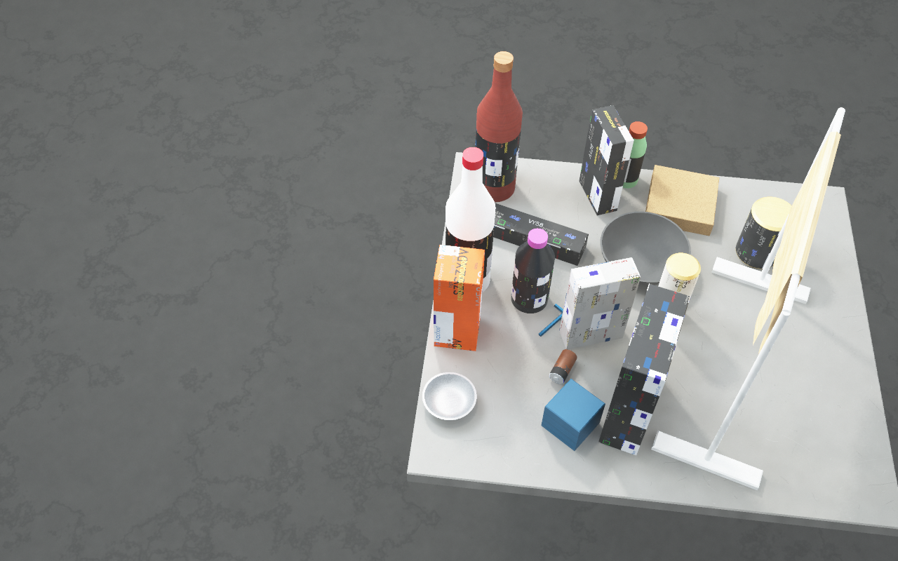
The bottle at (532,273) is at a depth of 1.4 metres.
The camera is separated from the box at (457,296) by 1.4 metres.
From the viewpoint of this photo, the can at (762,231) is 1.5 metres away.
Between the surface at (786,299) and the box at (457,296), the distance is 0.5 metres.
